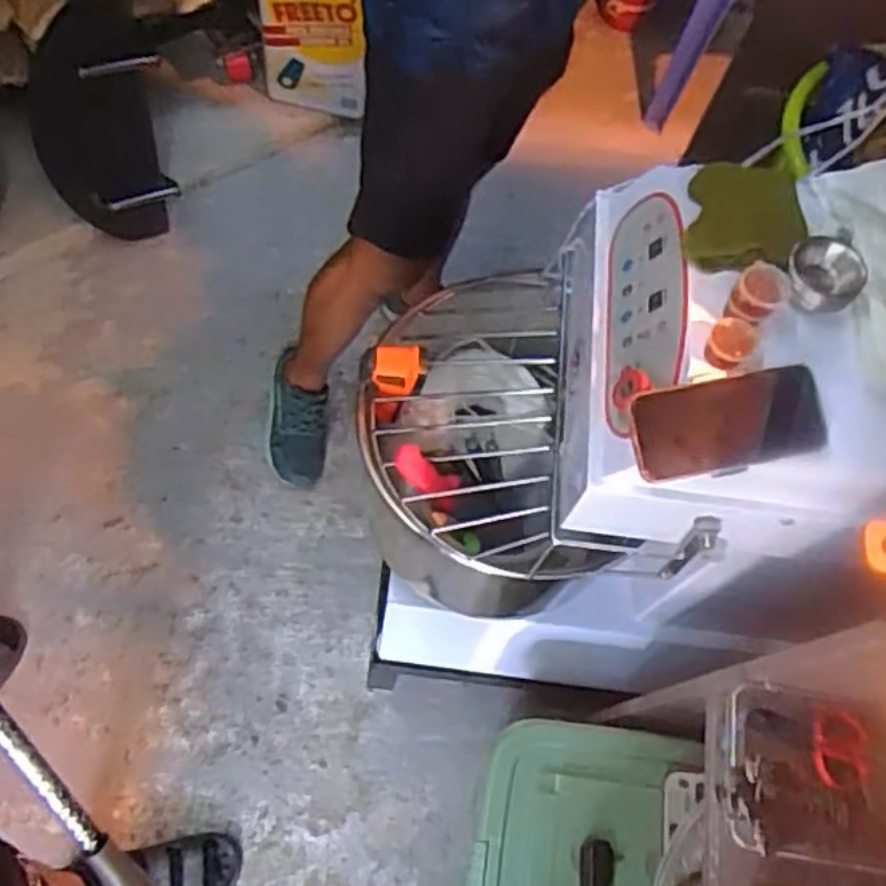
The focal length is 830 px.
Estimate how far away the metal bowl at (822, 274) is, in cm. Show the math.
Edges: (787, 274), (868, 274)
True size ≈ 7.2 cm
Apparent size = 868 - 787 = 81 px
Distance from the camera = focal length · true size / apparent size = 830 · 7.2 / 81 = 73.8 cm
